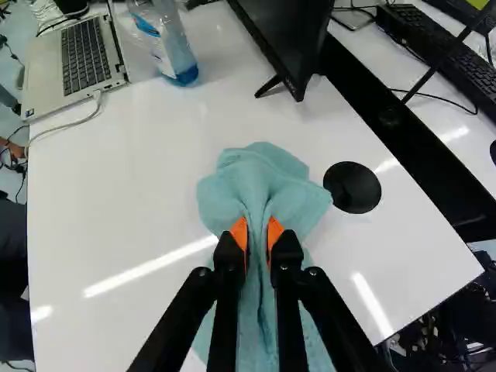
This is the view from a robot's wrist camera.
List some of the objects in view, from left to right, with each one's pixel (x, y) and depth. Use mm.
silver laptop: [65, 67]; 396 mm
black keyboard: [84, 60]; 401 mm
clear plastic bottle: [159, 23]; 282 mm
black monitor: [291, 34]; 253 mm
black computer mouse: [354, 187]; 288 mm

